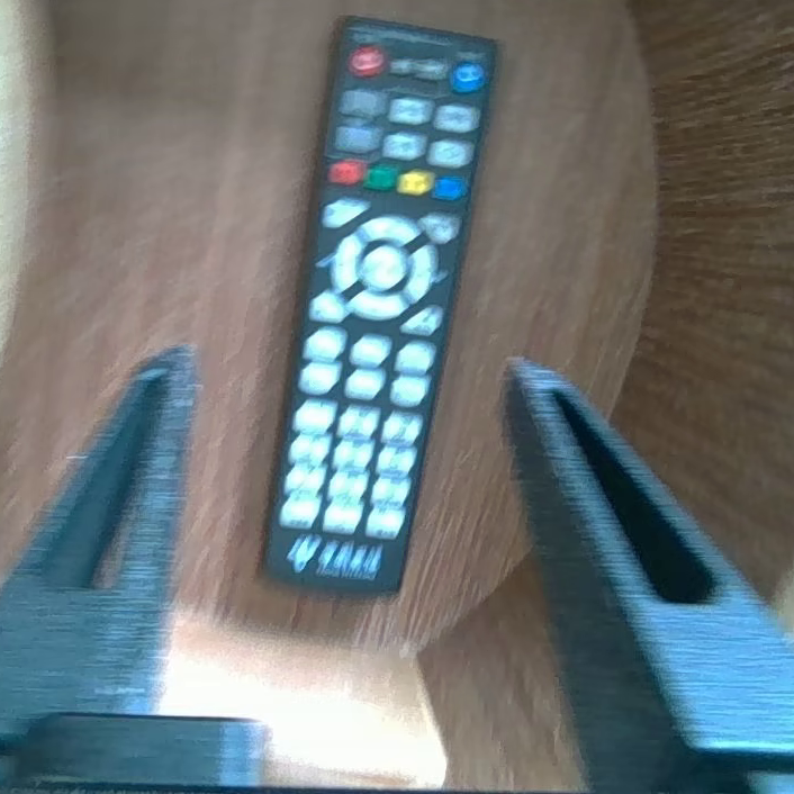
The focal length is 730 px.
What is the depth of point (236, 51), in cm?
22.8
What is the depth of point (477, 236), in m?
0.242
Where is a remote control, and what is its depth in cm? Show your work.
Pixel: (413, 72)
Edges: (330, 591), (419, 28)
Size in the image = √((419 - 330)² + (591 - 28)²) = 570 px
True size ≈ 18.4 cm
Depth = focal length × true size / size in the image = 730 × 18.4 / 570 = 23.6 cm
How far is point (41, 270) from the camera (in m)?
0.241
